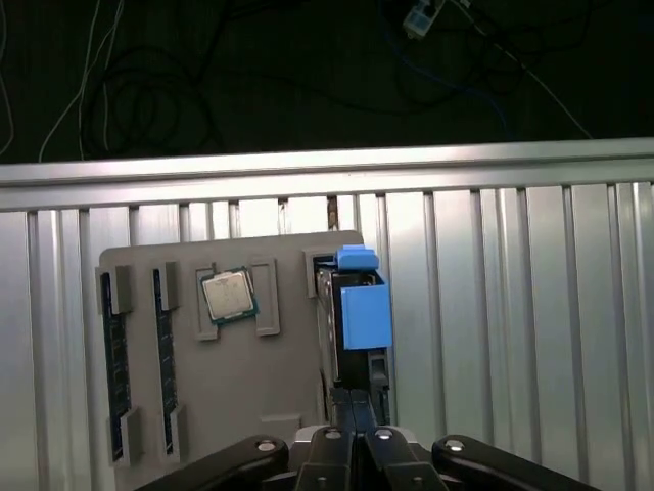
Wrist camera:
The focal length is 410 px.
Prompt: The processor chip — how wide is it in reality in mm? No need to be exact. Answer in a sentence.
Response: The processor chip is roughly 34 mm across.

